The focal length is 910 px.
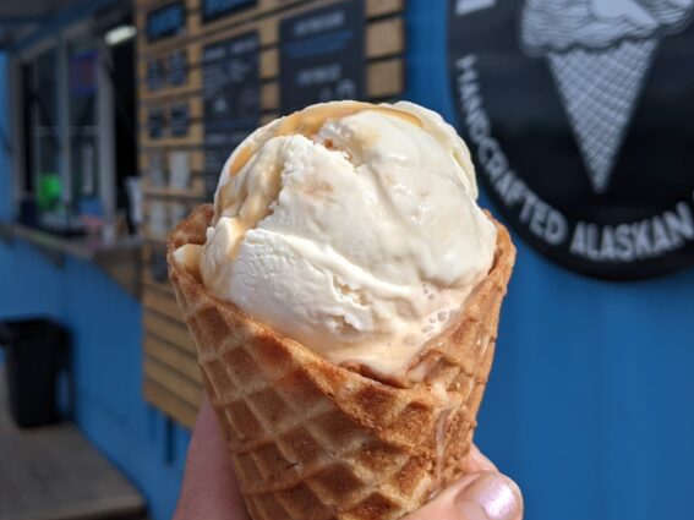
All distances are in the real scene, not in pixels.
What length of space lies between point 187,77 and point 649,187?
3252 millimetres

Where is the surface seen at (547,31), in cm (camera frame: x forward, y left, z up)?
(257, -58, 66)

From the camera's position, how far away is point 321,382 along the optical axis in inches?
50.4

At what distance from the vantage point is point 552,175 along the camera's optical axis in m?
2.60

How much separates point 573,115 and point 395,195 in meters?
1.35

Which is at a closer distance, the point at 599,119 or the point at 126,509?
the point at 599,119

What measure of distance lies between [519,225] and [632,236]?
1.49ft

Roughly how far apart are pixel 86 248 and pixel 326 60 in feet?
9.61

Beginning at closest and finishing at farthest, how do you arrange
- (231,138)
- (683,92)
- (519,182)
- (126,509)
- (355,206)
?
(355,206), (683,92), (519,182), (231,138), (126,509)

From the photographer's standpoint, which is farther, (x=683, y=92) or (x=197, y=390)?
(x=197, y=390)

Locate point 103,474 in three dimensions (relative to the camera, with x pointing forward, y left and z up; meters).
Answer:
(6.27, 1.64, -1.43)

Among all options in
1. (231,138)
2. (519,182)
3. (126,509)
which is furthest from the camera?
(126,509)

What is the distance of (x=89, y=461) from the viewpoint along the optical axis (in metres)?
6.52

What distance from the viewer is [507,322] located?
9.71 feet

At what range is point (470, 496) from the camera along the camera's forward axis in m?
1.37

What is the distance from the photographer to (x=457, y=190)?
4.59 feet

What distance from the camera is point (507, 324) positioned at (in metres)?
2.96

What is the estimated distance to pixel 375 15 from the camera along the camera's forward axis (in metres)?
3.36

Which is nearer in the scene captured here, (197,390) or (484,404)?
(484,404)

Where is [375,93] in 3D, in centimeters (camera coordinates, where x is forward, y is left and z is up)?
(339, -11, 63)

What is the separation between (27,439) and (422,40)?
5.10 m

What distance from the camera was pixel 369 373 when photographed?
4.32 ft

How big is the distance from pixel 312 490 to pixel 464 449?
0.29 m
